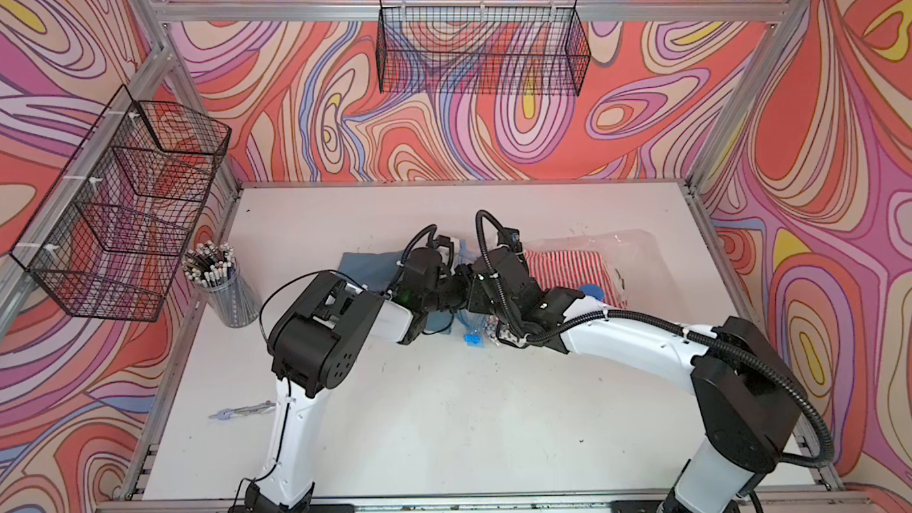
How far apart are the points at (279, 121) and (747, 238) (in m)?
1.09
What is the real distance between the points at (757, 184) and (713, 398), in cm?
74.4
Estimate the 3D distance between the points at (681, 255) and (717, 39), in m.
0.46
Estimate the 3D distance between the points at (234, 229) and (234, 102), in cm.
29.3
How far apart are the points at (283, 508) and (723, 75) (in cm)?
115.1
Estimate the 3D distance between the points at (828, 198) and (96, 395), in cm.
126.4
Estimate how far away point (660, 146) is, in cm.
119.0
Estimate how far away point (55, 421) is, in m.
0.70
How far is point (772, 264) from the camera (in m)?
0.98
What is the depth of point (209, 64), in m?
1.00
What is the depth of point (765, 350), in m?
0.48
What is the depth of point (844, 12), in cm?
80.9
